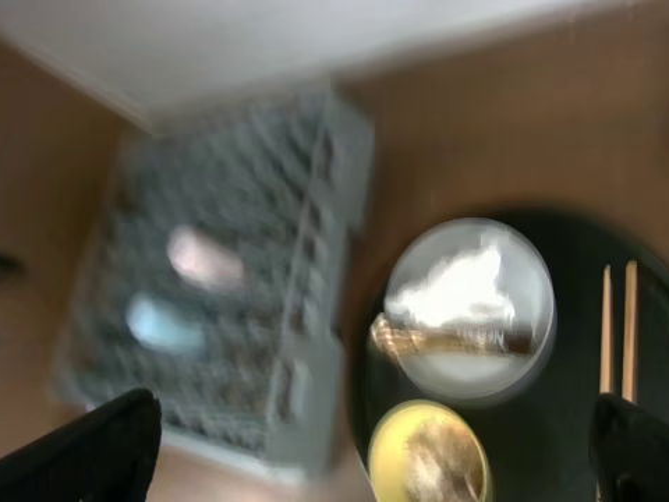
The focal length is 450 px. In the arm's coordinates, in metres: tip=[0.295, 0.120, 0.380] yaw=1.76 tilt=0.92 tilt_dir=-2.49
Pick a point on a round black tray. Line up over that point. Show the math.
Round black tray: pixel (531, 431)
Going straight down, the gripper lands at: (588, 421)
Error right in the picture ~ -0.052 m
Error up in the picture ~ -0.009 m
Picture right, in the arm's axes = (cos(yaw), sin(yaw)) = (cos(1.76), sin(1.76)) = (-0.188, 0.982)
Picture up, in the arm's axes = (-sin(yaw), cos(yaw)) = (-0.982, -0.188)
Move = error right * picture right + error up * picture up = -0.052 * (-0.188, 0.982) + (-0.009) * (-0.982, -0.188) = (0.019, -0.049) m
Goal = tip + move = (0.295, 0.120) + (0.019, -0.049) = (0.314, 0.071) m
Length of the move = sqrt(0.019**2 + (-0.049)**2) = 0.053 m
Lined up to begin with (within 0.02 m)? 0.053 >= 0.02, so no
